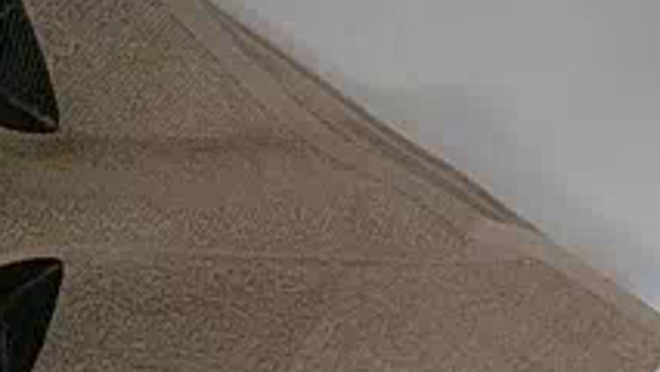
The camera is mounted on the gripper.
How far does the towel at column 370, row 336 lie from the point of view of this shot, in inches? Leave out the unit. 12.1
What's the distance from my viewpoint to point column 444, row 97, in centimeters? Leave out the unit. 31.8
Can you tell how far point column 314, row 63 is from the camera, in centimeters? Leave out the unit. 29.5
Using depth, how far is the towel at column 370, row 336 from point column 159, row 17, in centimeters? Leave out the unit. 16.6
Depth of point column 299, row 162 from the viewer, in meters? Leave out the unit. 0.286
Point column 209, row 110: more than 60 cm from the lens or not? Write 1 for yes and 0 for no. 0
